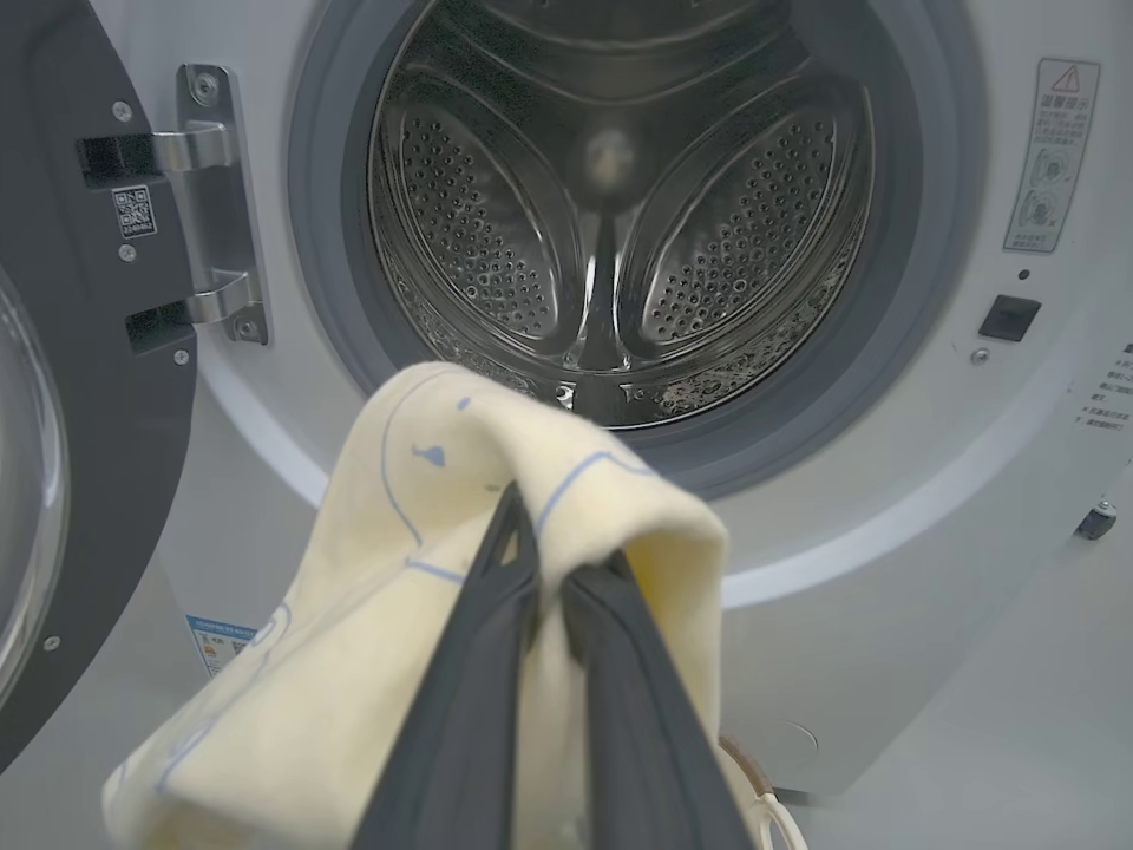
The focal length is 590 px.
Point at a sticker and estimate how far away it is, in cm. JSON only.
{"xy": [1066, 78], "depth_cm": 22.1}
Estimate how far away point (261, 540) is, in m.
0.358
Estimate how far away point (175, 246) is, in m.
0.256
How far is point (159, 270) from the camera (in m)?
0.254
